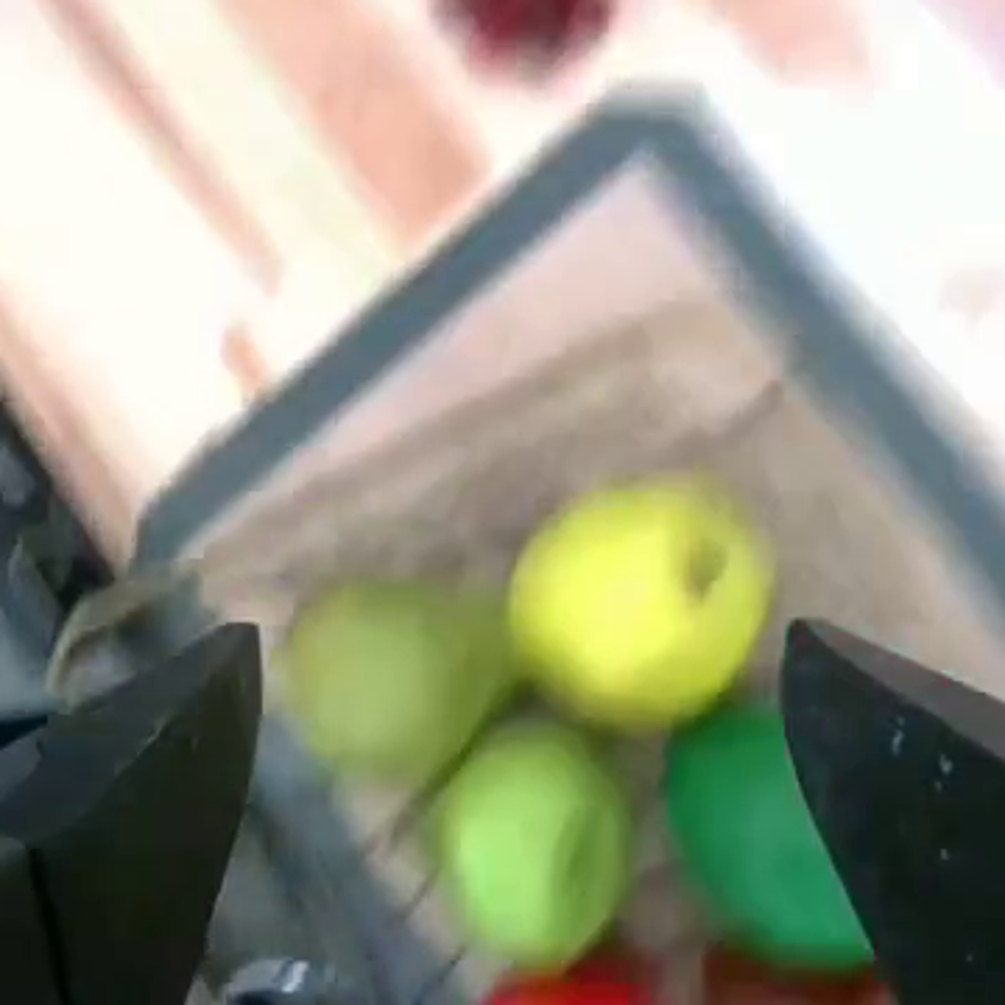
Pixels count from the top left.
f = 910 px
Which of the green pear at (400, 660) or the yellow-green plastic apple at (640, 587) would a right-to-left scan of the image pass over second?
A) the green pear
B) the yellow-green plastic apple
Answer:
A)
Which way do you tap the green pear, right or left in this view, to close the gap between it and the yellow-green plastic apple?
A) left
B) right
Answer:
B)
